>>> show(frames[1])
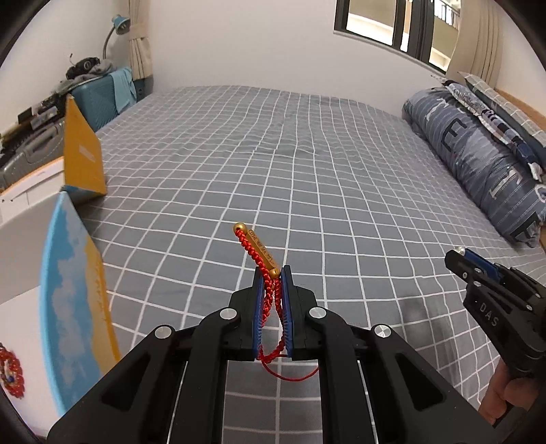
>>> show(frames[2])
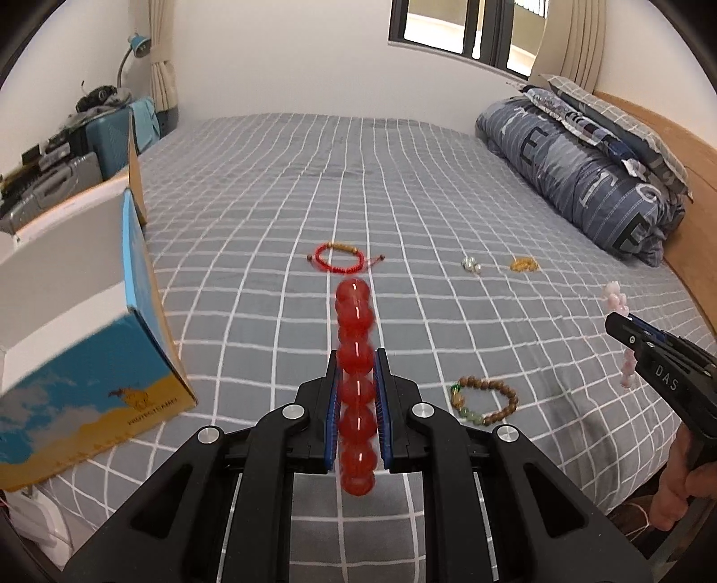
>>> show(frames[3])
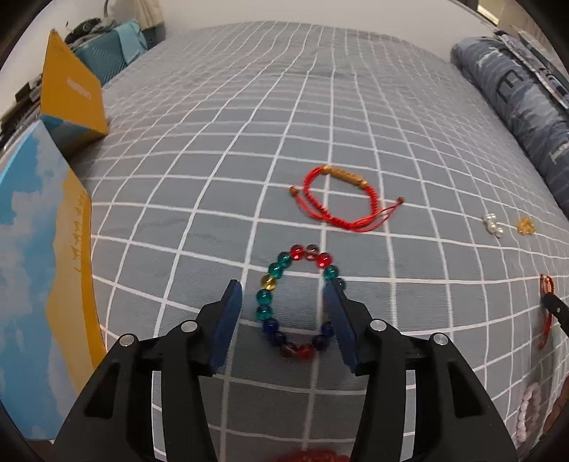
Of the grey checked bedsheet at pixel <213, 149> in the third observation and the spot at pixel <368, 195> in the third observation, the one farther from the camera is the grey checked bedsheet at pixel <213, 149> in the third observation.
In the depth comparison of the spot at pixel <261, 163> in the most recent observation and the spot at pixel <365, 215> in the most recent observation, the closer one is the spot at pixel <365, 215> in the most recent observation.
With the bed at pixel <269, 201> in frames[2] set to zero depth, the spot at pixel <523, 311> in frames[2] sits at -16 cm.
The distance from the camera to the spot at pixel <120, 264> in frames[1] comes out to 22 cm.
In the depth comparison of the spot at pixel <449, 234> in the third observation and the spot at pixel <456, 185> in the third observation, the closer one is the spot at pixel <449, 234> in the third observation.
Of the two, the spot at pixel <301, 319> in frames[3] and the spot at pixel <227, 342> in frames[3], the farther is the spot at pixel <301, 319> in frames[3].
